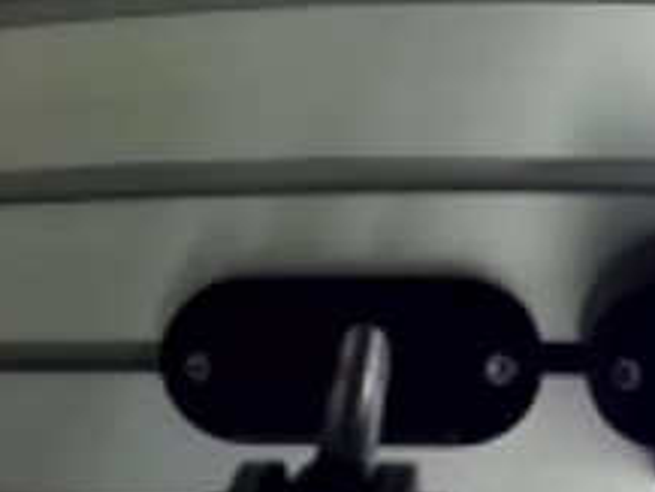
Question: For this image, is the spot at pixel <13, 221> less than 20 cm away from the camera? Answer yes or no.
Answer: No

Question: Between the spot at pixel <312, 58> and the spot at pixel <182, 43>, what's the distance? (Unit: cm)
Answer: Looks like 3.6 cm.

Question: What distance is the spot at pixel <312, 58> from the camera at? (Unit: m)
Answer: The spot at pixel <312, 58> sits about 0.301 m away.

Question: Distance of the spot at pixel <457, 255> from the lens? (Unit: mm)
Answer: 308 mm, roughly.

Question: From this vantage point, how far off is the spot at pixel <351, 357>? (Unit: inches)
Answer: Depth: 7.9 in.

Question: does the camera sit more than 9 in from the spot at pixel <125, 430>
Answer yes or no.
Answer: Yes

